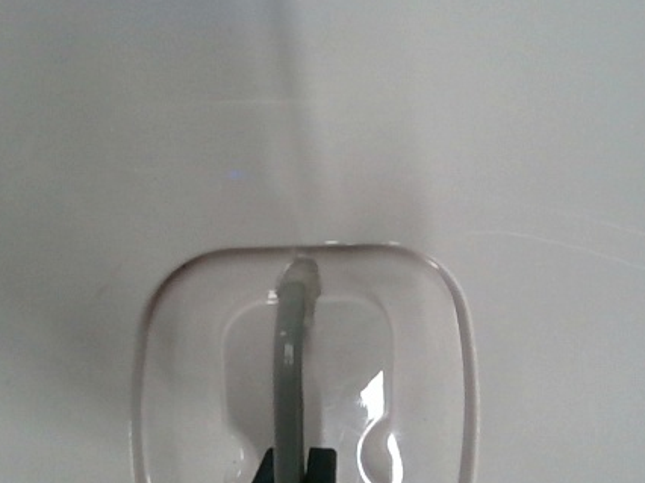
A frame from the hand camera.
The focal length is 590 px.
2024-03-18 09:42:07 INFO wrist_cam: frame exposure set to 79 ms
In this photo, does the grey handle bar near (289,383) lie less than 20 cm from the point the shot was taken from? Yes
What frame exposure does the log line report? The log line reports a frame exposure of 79 ms.
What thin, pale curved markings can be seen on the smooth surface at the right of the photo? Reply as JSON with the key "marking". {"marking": "scratches"}
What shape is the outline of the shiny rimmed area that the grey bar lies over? It is roughly a square with rounded corners.
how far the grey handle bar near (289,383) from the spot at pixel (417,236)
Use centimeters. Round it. It comes to 6 cm.
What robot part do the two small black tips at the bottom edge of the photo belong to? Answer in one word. Gripper
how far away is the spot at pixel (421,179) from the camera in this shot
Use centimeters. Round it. I'd estimate 15 cm.
